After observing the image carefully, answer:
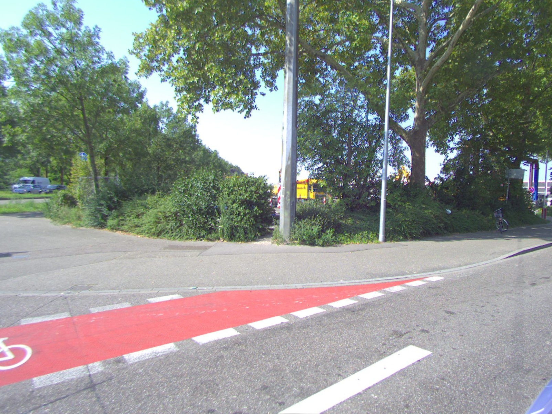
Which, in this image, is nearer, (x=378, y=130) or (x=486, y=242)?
(x=486, y=242)

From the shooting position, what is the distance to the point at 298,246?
9.64 m

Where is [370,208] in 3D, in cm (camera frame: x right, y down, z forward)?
(388, 7, 1380)

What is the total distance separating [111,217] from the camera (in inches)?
505

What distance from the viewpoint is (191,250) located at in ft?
29.6

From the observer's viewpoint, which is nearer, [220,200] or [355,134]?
[220,200]

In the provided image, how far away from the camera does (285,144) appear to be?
10.3 meters

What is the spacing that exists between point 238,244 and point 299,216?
84.4 inches

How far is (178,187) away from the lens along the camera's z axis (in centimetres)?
1147

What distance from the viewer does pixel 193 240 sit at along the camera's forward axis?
10.4m

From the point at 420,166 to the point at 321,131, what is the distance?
548 cm

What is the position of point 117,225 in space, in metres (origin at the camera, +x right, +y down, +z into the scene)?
(-5.68, 0.64, 12.62)

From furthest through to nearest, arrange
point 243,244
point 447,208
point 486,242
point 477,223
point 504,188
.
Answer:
point 504,188 → point 477,223 → point 447,208 → point 486,242 → point 243,244

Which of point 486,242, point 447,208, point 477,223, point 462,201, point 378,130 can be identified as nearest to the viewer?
point 486,242

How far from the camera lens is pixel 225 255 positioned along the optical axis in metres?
8.45

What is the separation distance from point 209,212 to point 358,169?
18.6ft

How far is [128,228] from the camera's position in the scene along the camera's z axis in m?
12.3

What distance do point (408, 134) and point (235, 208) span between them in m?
8.60

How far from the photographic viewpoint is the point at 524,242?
11.6 m

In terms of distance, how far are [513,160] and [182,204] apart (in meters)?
20.7

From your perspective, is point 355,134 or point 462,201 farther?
point 462,201

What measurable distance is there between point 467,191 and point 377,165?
258 inches

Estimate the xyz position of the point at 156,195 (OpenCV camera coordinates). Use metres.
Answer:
(-4.31, -0.40, 12.64)
